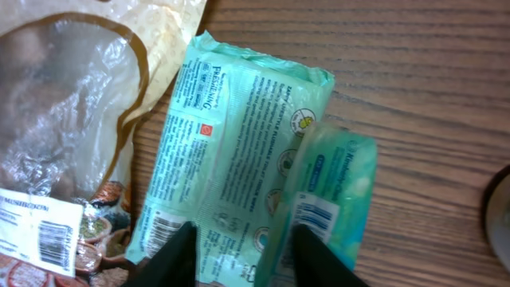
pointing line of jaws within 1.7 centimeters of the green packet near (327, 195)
no
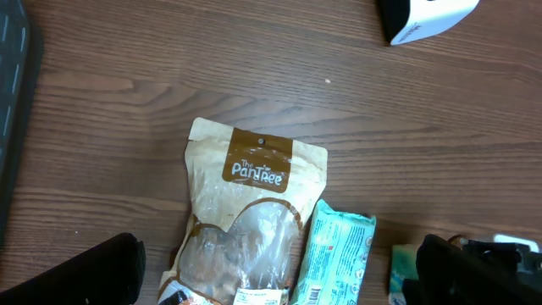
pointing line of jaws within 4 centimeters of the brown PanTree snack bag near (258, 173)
no
